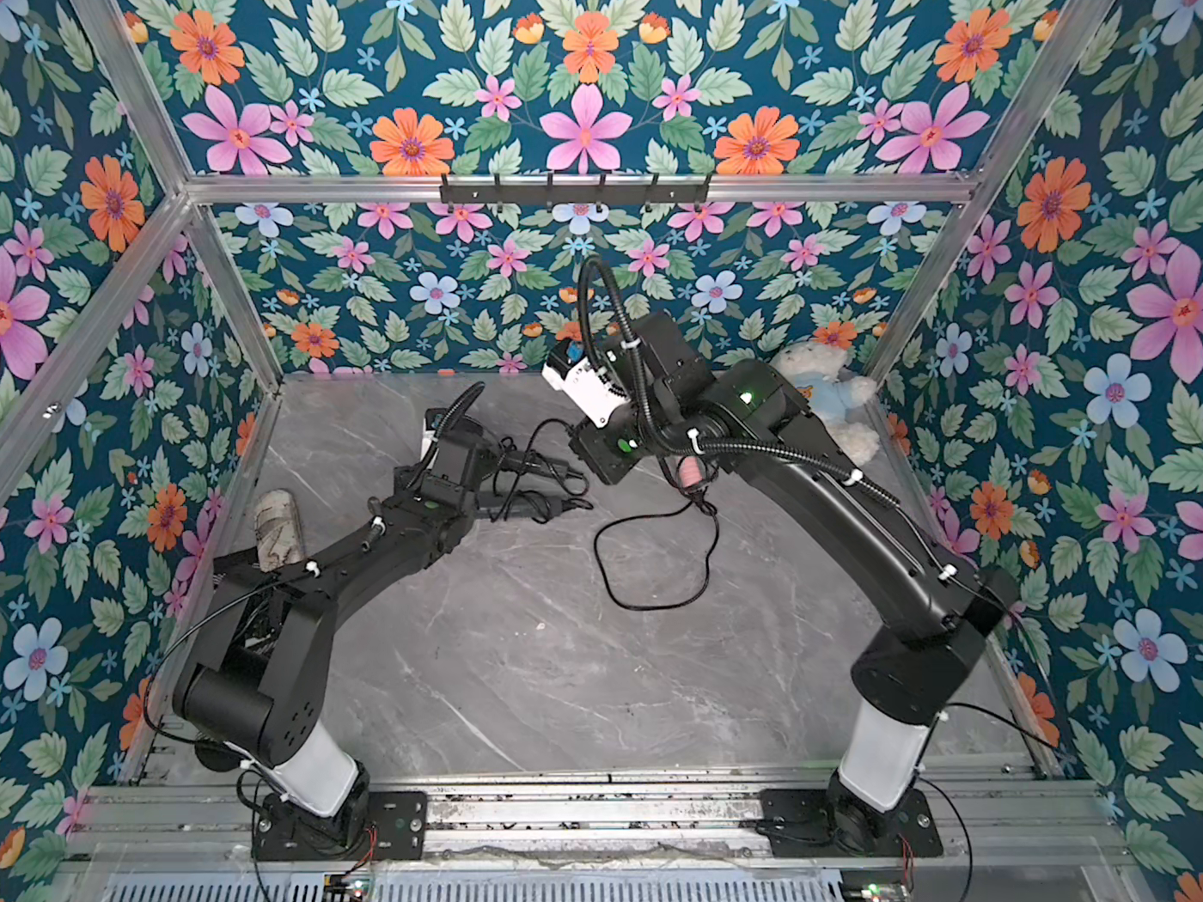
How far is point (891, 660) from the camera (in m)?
0.472
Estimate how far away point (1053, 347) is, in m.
0.842
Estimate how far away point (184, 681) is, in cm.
46.9
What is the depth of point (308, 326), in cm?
117.1
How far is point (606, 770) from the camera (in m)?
0.813
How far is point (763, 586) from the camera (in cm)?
95.5
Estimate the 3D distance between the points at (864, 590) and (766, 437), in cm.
14.0
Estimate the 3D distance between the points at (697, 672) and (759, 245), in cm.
68.5
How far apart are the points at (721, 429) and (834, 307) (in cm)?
80.5
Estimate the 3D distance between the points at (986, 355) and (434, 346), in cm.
92.4
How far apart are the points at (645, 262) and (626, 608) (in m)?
0.574
